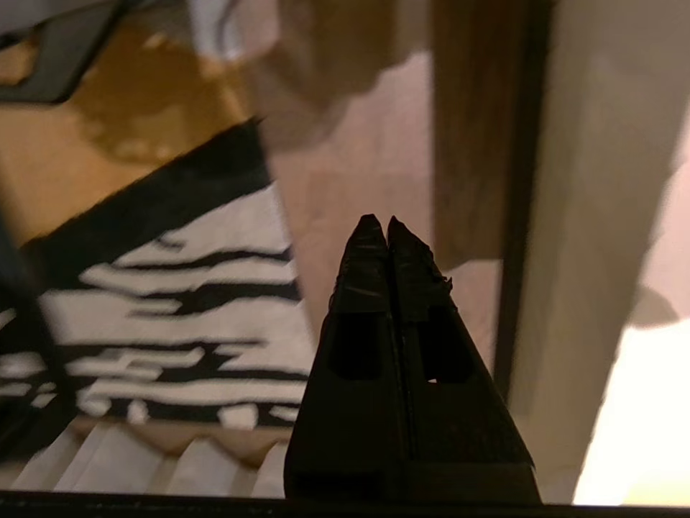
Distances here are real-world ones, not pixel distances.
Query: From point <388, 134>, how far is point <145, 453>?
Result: Roughly 89 centimeters
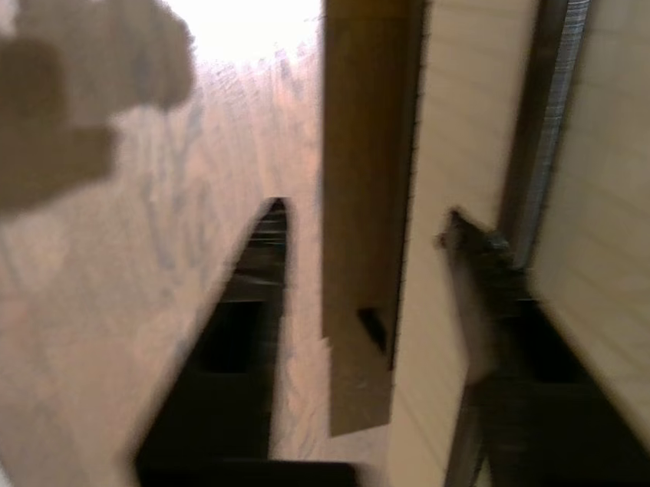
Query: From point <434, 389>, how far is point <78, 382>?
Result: Roughly 39 centimeters
